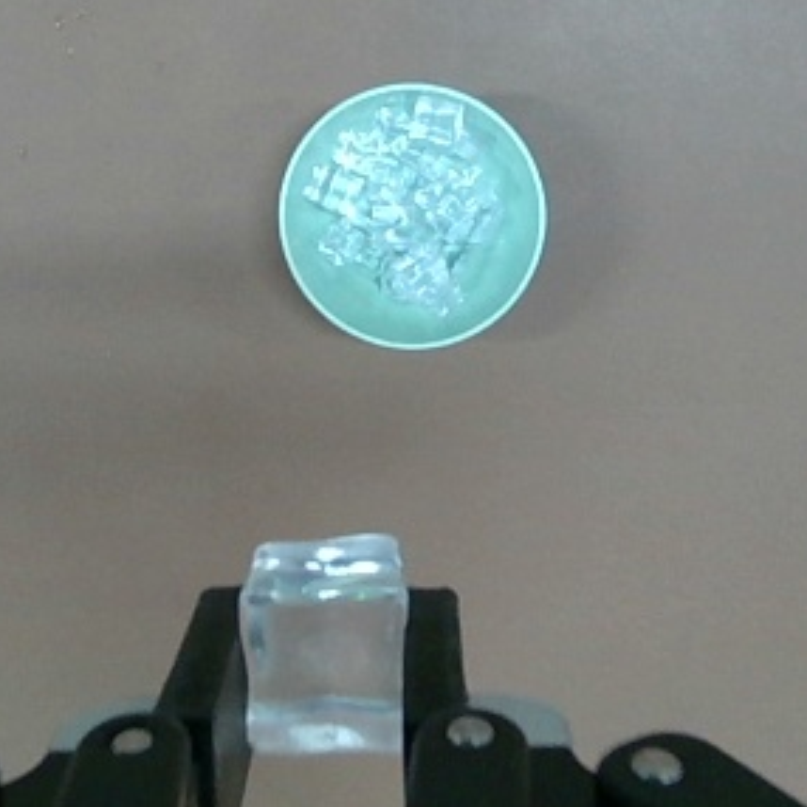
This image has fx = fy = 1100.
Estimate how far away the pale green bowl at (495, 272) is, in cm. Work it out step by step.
Real size ≈ 13.6 cm
Edge pixels: (413, 83), (413, 348)
Size in the image = 348 − 83 = 265 px
Depth = focal length × real size / size in the image = 1100 × 13.6 / 265 = 56.5 cm
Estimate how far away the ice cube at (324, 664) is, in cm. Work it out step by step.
Real size ≈ 2.9 cm
Edge pixels: (324, 540), (324, 751)
Size in the image = 751 − 540 = 211 px
Depth = focal length × real size / size in the image = 1100 × 2.9 / 211 = 15.1 cm
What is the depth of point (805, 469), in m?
0.605
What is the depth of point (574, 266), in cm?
59.8
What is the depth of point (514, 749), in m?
0.114
